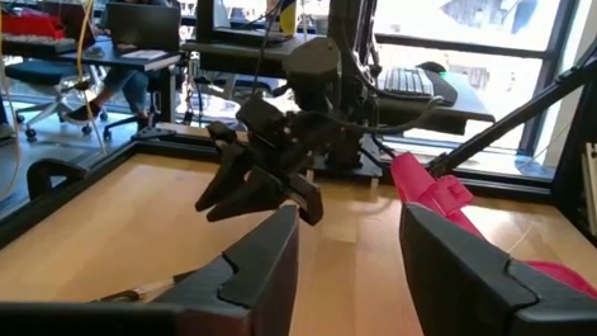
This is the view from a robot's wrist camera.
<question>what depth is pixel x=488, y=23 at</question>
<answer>~3123 mm</answer>
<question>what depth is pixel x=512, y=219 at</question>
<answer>~618 mm</answer>
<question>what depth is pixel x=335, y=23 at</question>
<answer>~543 mm</answer>
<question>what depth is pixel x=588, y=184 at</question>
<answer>~609 mm</answer>
